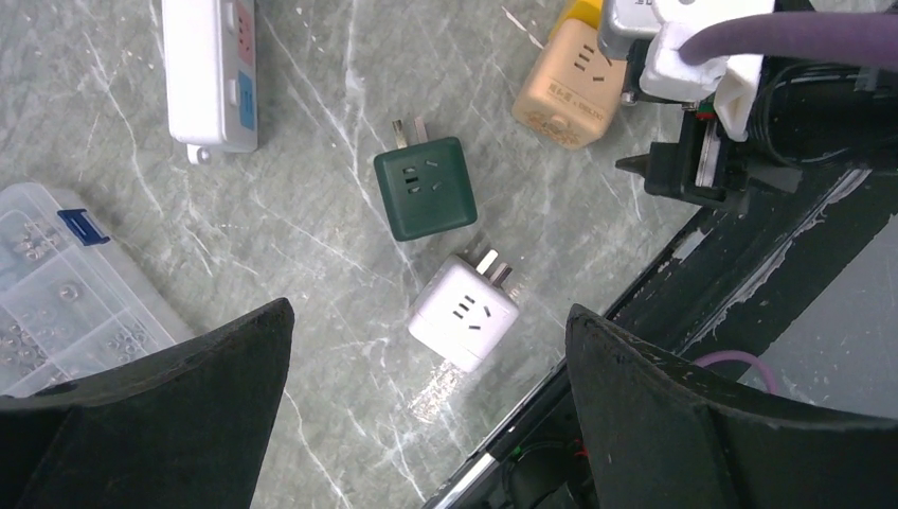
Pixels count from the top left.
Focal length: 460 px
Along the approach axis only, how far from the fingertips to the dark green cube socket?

About 14.2 cm, forward only.

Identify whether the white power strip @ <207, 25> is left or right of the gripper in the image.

Going by the photo, left.

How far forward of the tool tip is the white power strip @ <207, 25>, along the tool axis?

17.2 cm along the approach axis.

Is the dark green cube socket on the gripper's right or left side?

Left, that's it.

